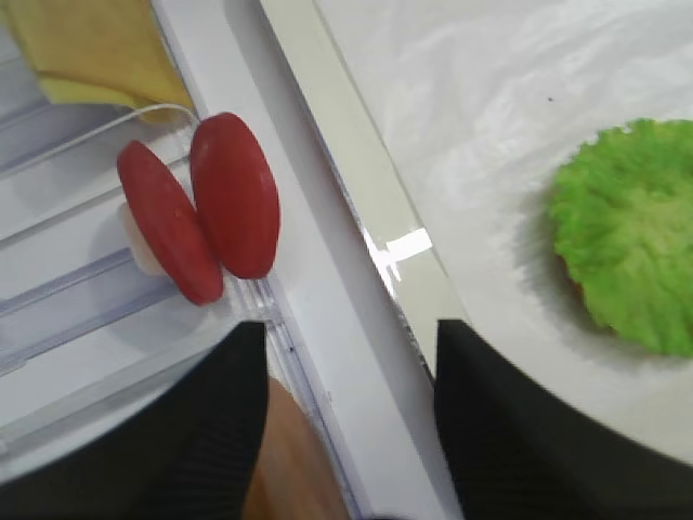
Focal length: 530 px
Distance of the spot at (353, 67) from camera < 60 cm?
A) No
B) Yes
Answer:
B
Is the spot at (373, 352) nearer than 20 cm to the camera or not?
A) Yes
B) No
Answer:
B
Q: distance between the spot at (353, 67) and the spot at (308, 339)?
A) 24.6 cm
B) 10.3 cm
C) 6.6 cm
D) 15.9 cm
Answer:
D
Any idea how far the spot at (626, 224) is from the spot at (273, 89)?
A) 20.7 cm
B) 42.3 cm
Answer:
A
